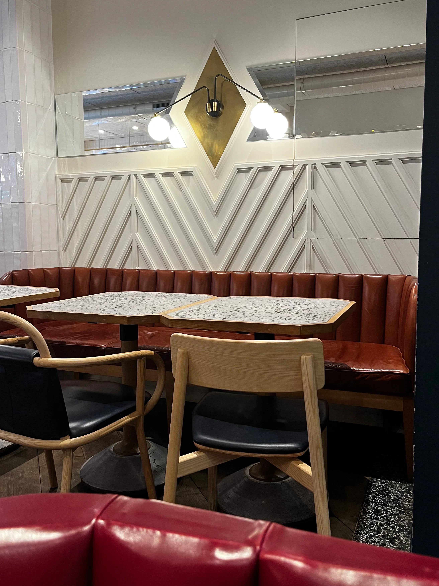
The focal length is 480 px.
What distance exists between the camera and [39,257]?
4152 mm

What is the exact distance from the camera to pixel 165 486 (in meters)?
1.48

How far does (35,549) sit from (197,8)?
4.05 m

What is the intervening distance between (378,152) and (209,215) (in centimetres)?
131

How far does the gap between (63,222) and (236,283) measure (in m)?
1.79

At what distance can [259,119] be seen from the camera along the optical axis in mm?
3557

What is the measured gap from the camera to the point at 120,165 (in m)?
4.07

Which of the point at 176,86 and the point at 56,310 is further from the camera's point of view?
the point at 176,86

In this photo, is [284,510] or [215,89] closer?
[284,510]

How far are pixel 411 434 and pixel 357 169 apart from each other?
1.82 meters

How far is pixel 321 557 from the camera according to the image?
496mm

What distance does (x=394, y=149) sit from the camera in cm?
323

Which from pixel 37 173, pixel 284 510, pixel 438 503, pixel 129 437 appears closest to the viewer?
pixel 438 503

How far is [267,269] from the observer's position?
365cm

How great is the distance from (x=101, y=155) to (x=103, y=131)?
21 cm

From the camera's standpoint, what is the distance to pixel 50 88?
424 centimetres

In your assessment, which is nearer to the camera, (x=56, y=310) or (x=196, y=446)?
(x=196, y=446)

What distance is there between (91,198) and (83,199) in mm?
83

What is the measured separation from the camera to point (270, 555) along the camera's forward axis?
0.50 m

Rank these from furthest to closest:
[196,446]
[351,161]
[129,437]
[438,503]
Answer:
[351,161]
[129,437]
[196,446]
[438,503]

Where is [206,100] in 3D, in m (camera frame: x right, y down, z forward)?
(-0.10, -1.50, 3.73)

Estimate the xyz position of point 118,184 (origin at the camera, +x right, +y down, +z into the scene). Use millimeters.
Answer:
(-855, -926, 4066)

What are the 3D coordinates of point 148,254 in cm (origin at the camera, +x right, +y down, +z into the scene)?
(-59, -32, 401)
